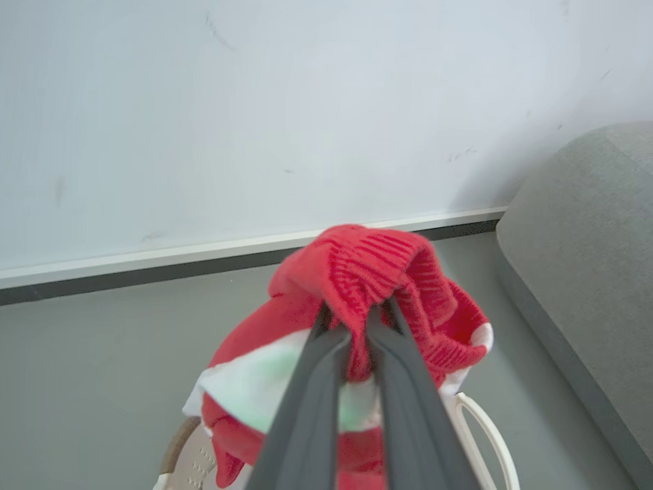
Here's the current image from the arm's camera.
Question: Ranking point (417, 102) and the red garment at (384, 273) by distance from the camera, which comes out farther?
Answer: Point (417, 102)

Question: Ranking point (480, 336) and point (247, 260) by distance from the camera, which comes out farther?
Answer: Point (247, 260)

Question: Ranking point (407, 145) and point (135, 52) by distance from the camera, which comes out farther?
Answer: Point (407, 145)

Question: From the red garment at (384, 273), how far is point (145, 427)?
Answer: 0.470 meters

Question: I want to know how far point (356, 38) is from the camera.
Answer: 0.378 meters

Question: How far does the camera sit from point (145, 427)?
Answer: 0.421 meters

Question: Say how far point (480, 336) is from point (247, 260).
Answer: 0.490 meters

